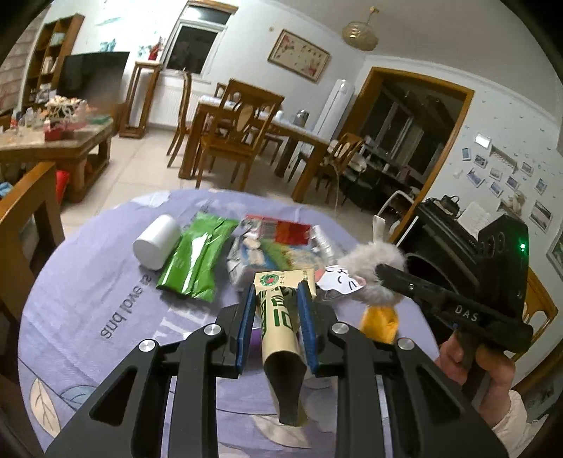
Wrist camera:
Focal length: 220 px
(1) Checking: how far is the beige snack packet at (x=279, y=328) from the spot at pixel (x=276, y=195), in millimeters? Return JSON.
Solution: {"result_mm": 2373}
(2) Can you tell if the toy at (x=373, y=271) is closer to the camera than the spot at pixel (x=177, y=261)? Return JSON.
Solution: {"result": true}
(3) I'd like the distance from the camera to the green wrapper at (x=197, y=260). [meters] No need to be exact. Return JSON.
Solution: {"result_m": 0.21}
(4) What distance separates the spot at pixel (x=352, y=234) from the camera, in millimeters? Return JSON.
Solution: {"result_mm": 2389}
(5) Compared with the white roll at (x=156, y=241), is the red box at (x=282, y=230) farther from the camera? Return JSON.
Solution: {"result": true}
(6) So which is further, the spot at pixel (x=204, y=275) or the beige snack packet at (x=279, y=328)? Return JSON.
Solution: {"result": "spot at pixel (x=204, y=275)"}
